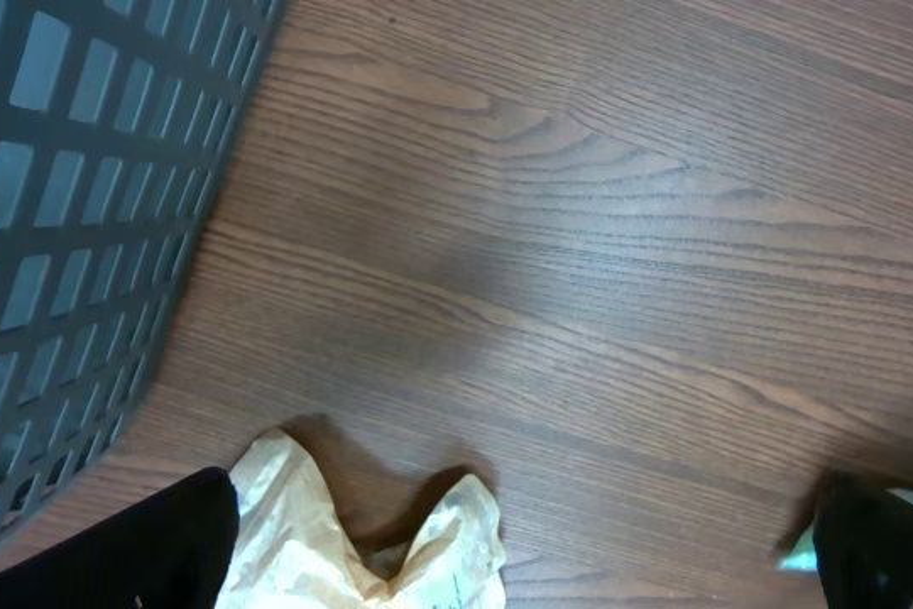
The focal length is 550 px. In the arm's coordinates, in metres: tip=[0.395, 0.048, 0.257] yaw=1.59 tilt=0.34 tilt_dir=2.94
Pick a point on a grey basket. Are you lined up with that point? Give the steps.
Grey basket: at (115, 78)
Spot straight below the gripper: (487, 308)
Offset right in the image ~ -0.128 m
Offset up in the image ~ 0.097 m
Image right, in the arm's axes = (cos(yaw), sin(yaw)) = (cos(1.59), sin(1.59)) = (-0.019, 1.000)
Image up, in the arm's axes = (-sin(yaw), cos(yaw)) = (-1.000, -0.019)
Move = offset right * image right + offset up * image up = -0.128 * (-0.019, 1.000) + 0.097 * (-1.000, -0.019) = (-0.095, -0.130) m
Goal = tip + move = (0.395, 0.048) + (-0.095, -0.130) = (0.300, -0.082) m
Distance to move = sqrt((-0.095)**2 + (-0.130)**2) = 0.161 m
Lined up (within 0.02 m)? 0.161 >= 0.02, so no
